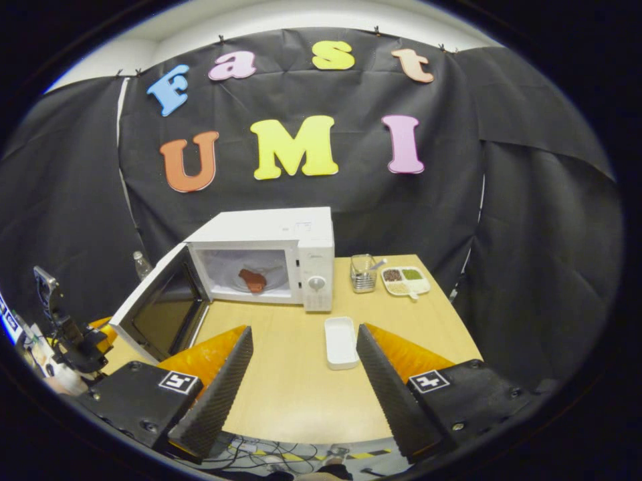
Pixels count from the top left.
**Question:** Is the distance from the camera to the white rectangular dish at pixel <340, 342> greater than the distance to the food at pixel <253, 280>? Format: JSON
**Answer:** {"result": false}

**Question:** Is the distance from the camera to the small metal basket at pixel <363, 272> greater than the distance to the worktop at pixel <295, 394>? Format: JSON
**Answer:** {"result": true}

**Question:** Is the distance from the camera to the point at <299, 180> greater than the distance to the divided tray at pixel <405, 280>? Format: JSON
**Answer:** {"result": true}

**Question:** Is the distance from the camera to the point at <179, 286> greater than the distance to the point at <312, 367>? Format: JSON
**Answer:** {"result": true}

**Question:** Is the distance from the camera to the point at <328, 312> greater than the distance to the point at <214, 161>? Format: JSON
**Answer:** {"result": false}

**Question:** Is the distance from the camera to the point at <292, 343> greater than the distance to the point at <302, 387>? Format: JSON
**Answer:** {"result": true}

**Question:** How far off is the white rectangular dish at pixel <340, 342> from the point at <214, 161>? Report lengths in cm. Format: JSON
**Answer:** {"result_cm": 94.9}

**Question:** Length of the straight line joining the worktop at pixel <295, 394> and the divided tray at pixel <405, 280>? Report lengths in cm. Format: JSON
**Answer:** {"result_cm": 55.6}

